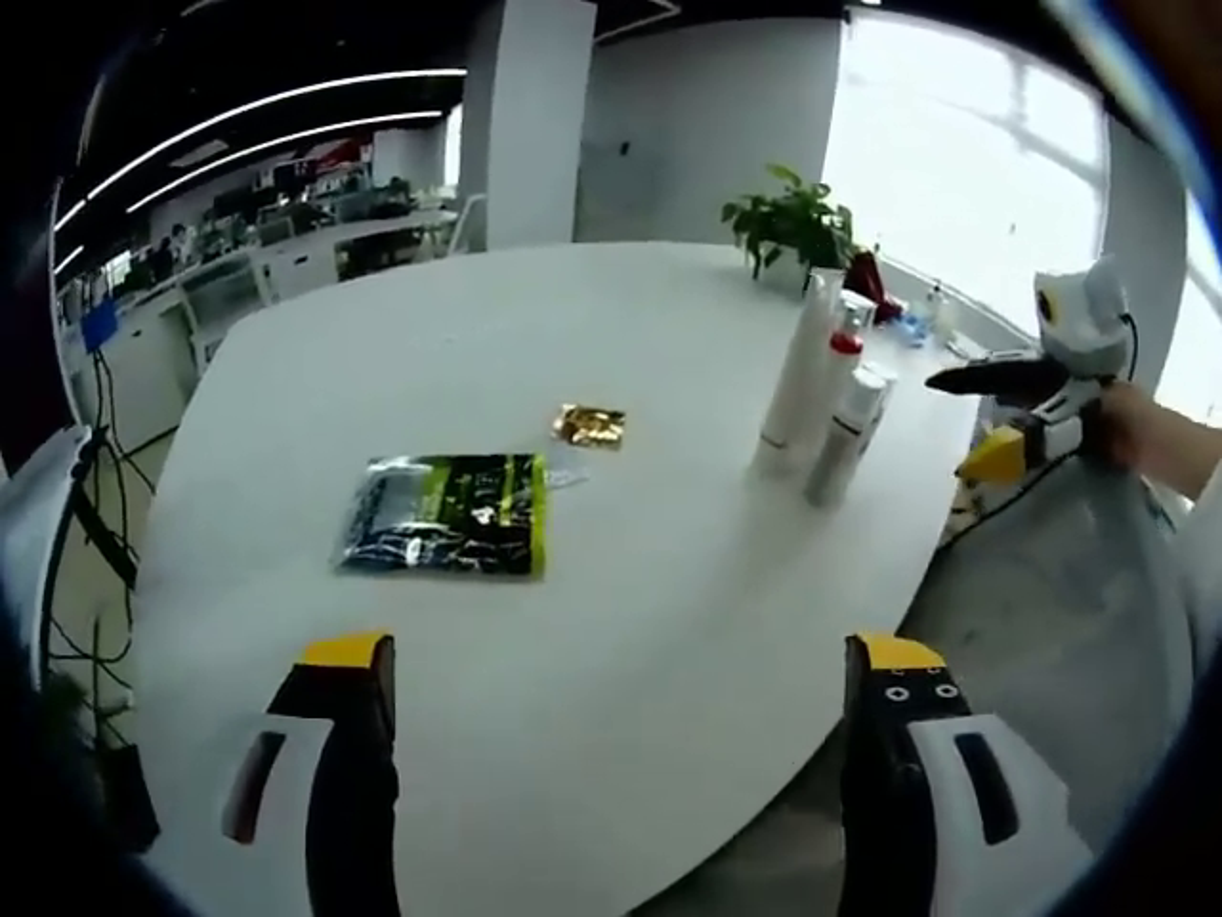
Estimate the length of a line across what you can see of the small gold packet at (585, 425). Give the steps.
True size ≈ 6.6 cm
Edge pixels: (555, 421), (623, 432)
Size in pixels = √((623 - 555)² + (432 - 421)²) = 69 px
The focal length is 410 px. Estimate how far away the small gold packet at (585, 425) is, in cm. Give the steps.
Depth = focal length × true size / size in pixels = 410 × 6.6 / 69 = 39.2 cm
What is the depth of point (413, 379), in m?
0.425
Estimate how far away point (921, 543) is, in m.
0.299
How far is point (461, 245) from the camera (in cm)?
161.6
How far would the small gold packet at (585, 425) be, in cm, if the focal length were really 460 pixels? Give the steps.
Depth = focal length × true size / size in pixels = 460 × 6.6 / 69 = 44.0 cm
